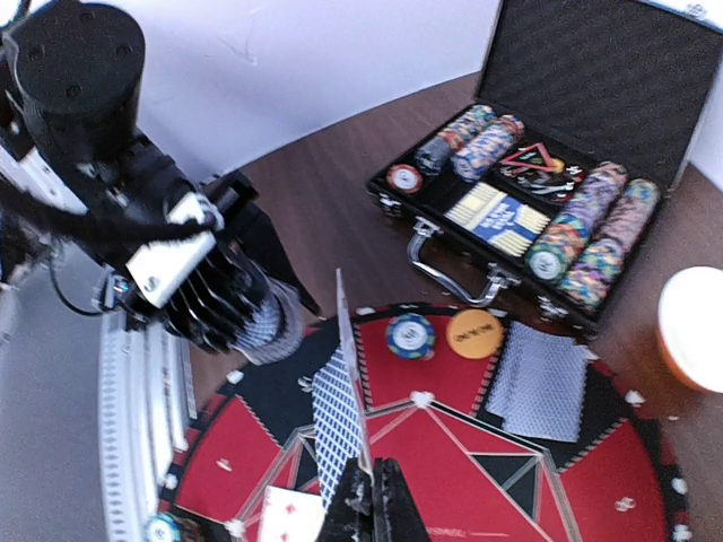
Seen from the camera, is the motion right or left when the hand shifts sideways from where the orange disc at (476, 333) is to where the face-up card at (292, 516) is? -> left
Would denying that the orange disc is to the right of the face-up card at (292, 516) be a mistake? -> yes
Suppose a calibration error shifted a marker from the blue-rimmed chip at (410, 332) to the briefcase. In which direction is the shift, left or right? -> right
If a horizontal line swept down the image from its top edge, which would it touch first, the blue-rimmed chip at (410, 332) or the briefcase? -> the briefcase
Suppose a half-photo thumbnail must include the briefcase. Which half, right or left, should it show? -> right
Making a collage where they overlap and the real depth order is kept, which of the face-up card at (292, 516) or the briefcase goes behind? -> the briefcase
